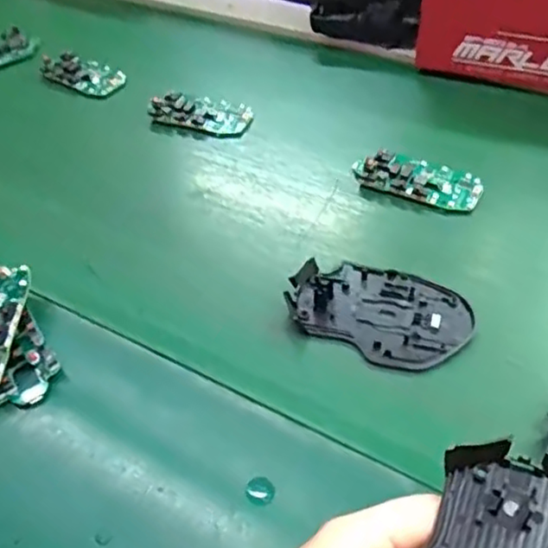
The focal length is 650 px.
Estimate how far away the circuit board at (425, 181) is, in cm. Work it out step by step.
Edges: (352, 164), (479, 200)
Real size ≈ 10.2 cm
Size in pixels = √((479 − 352)² + (200 − 164)²) = 132 px
Depth = focal length × real size ÷ size in pixels = 650 × 10.2 ÷ 132 = 50.2 cm
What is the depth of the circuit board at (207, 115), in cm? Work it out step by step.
Edges: (149, 103), (250, 125)
Real size ≈ 9.4 cm
Size in pixels = √((250 − 149)² + (125 − 103)²) = 103 px
Depth = focal length × real size ÷ size in pixels = 650 × 9.4 ÷ 103 = 59.3 cm
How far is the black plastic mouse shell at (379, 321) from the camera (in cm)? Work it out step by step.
Edges: (282, 293), (471, 338)
Real size ≈ 12.5 cm
Size in pixels = √((471 − 282)² + (338 − 293)²) = 194 px
Depth = focal length × real size ÷ size in pixels = 650 × 12.5 ÷ 194 = 41.9 cm
